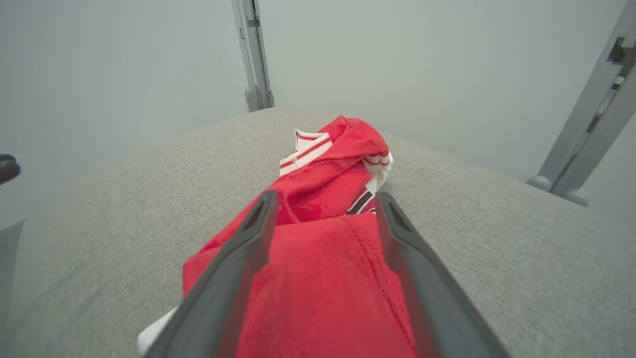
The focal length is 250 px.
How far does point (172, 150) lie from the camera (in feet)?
1.277

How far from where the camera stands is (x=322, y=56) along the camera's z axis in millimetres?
763

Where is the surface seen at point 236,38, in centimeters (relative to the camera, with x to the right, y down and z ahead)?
(-30.2, -52.3, 89.7)

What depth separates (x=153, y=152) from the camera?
1.284 feet

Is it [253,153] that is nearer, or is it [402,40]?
[253,153]

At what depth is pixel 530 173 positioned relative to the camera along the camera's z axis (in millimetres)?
503

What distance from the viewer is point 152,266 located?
215 mm

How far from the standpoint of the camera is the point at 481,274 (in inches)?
7.14

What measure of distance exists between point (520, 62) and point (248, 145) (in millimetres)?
507

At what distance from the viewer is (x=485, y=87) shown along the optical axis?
494 millimetres

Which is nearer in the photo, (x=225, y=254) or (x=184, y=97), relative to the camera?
(x=225, y=254)

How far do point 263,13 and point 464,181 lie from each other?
907mm

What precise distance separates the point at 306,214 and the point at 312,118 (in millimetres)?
306

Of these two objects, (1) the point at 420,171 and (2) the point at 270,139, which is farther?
(2) the point at 270,139

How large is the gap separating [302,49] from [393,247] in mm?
860

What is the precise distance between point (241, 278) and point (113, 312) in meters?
0.199

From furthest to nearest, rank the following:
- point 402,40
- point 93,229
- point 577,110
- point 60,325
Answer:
point 402,40 > point 577,110 > point 93,229 > point 60,325

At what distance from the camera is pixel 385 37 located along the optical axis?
596 millimetres

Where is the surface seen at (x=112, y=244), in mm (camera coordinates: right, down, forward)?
(-207, 65, 240)

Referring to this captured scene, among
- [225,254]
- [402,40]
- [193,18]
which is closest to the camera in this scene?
[225,254]

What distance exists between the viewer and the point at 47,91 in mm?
605

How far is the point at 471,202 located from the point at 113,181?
1.461 ft

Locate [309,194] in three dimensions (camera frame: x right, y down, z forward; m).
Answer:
(-0.006, 0.011, 0.180)
